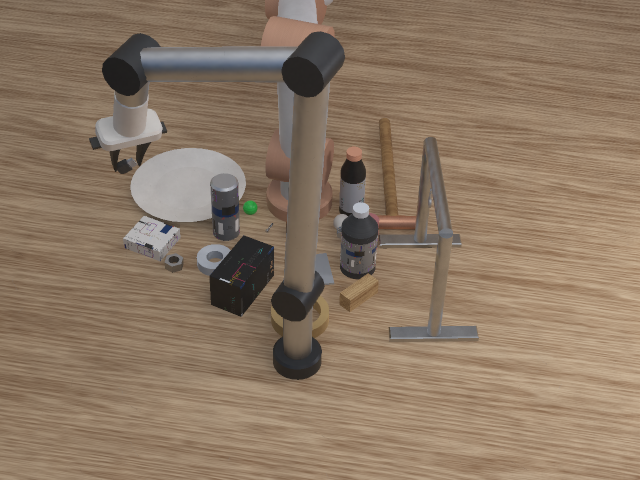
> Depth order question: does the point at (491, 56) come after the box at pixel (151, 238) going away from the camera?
Yes
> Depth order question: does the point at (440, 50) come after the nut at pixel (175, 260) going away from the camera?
Yes
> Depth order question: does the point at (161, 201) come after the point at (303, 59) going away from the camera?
Yes
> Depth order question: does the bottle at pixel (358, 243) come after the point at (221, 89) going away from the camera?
No
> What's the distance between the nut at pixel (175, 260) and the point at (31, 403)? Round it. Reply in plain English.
approx 0.4 meters
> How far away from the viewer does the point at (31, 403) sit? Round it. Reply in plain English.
Roughly 2.0 meters.
